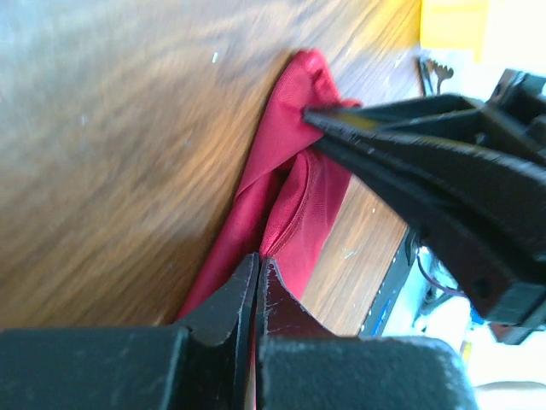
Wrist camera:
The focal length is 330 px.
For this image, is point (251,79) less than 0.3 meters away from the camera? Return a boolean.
True
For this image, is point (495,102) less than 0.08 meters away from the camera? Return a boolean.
False
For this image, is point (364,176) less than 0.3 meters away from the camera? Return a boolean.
True
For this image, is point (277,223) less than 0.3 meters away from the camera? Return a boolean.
True
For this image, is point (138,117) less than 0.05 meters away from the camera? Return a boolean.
False
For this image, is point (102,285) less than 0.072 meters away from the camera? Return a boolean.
False
